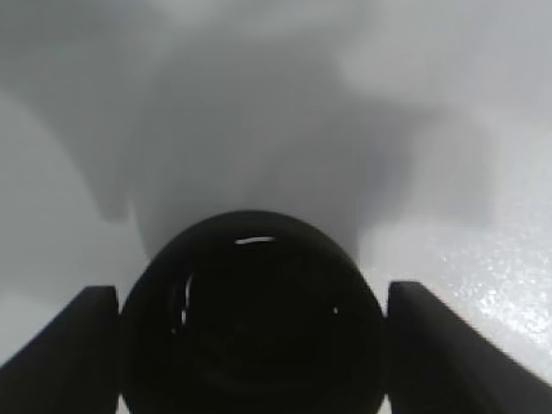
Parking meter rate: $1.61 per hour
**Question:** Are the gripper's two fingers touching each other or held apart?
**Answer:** Held apart

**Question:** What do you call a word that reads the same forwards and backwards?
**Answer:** A palindrome

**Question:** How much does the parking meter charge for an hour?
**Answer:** $1.61

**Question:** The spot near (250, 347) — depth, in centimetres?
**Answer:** Looks like 15.0 cm.

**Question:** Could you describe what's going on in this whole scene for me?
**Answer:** A glossy black object with a rounded outline sits at the bottom of the view, with a dark gripper finger on either side of it. Behind it is a plain pale grey surface with soft shadows across it and a speckled shine at the right.

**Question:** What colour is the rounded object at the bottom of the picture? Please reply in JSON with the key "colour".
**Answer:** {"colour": "black"}

